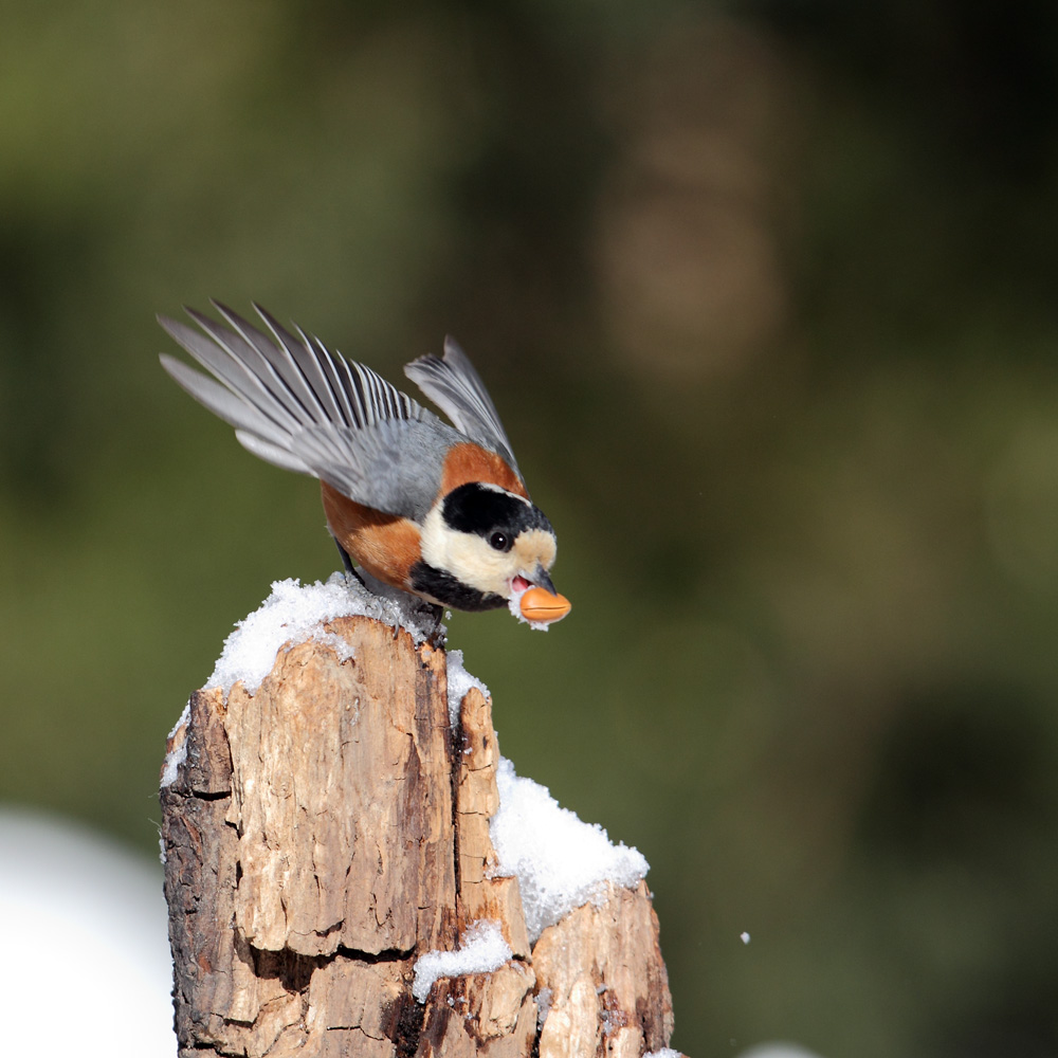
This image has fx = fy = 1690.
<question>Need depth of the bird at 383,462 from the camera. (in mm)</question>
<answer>380mm.</answer>
